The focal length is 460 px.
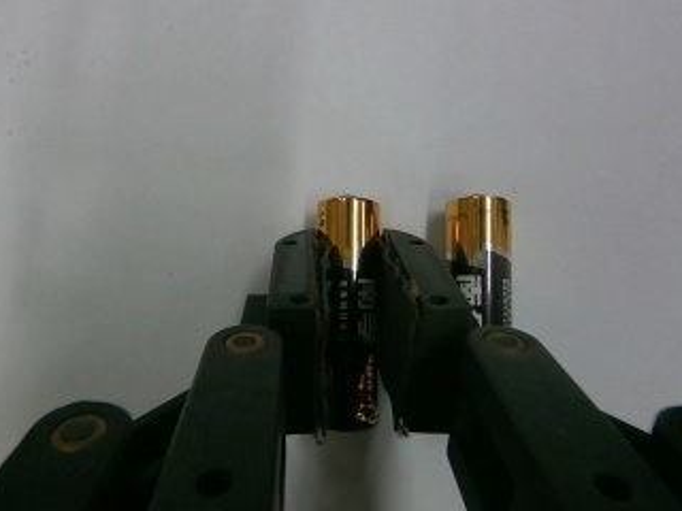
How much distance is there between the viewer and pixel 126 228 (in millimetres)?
108

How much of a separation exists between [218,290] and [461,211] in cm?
5.9

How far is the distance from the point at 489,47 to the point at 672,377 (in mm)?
93

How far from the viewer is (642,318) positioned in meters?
0.118

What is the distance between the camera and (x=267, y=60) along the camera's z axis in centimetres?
11.6

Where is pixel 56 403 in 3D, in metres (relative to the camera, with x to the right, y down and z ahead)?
(-0.066, 0.034, 0.102)

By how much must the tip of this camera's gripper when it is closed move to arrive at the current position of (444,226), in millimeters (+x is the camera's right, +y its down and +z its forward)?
(24, -15, 1)

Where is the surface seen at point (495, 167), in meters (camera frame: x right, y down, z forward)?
(0.038, -0.022, 0.119)

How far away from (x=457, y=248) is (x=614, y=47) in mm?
72

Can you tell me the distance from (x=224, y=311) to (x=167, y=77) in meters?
0.061

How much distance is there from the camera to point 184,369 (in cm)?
10.6

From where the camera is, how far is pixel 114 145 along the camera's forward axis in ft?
0.361

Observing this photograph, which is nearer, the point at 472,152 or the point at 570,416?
the point at 570,416

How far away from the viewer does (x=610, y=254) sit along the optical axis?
0.390 feet

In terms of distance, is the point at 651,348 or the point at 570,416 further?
the point at 651,348

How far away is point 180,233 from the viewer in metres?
0.109

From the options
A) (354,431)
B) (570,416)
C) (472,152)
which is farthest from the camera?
(472,152)

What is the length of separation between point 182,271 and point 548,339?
0.089m

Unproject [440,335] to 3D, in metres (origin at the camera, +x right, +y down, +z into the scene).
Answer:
(0.014, 0.011, 0.068)

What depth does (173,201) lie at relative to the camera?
0.110 meters

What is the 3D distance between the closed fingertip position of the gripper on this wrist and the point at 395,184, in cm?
2.8

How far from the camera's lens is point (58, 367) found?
4.04 inches

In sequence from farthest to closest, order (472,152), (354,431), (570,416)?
(472,152)
(354,431)
(570,416)

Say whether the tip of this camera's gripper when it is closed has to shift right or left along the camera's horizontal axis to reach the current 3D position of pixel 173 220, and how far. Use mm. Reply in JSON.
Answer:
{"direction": "left", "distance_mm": 41}

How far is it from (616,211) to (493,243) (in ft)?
0.132

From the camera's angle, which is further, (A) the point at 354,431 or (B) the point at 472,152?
(B) the point at 472,152

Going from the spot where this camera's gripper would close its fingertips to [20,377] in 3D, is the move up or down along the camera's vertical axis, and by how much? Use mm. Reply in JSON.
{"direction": "down", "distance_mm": 21}
